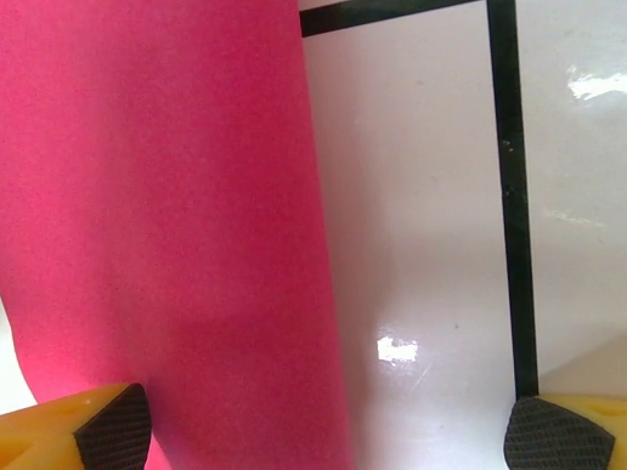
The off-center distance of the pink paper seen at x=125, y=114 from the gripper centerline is 34 mm to the left.
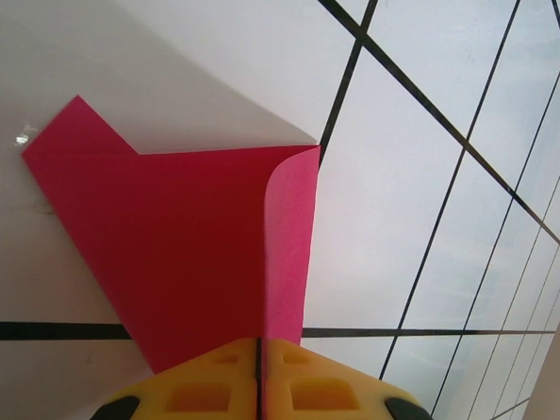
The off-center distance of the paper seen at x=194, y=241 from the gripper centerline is 17 mm to the left.
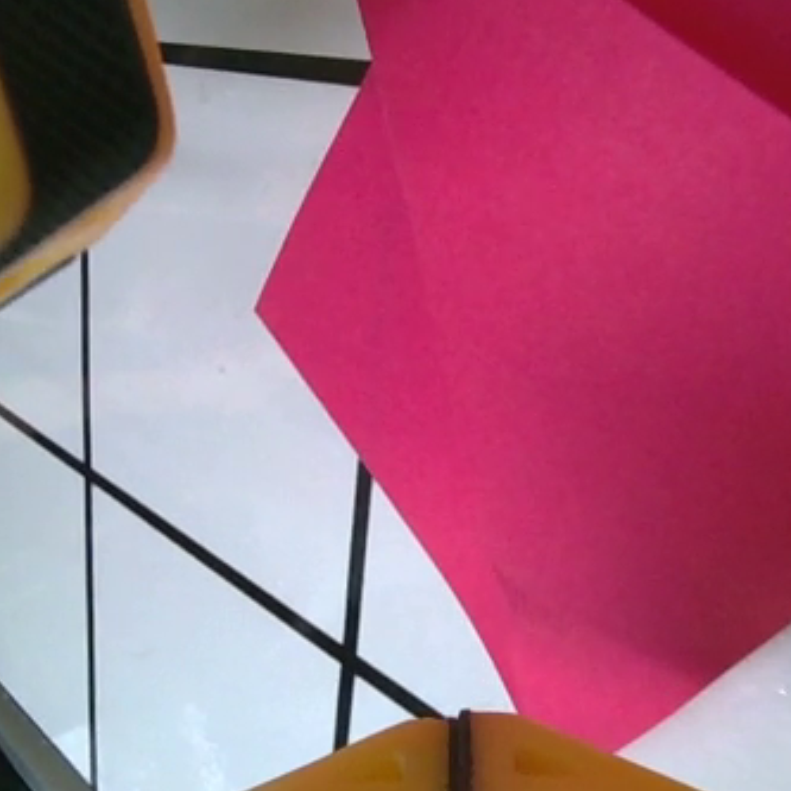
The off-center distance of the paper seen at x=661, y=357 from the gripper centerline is 23 mm to the right.
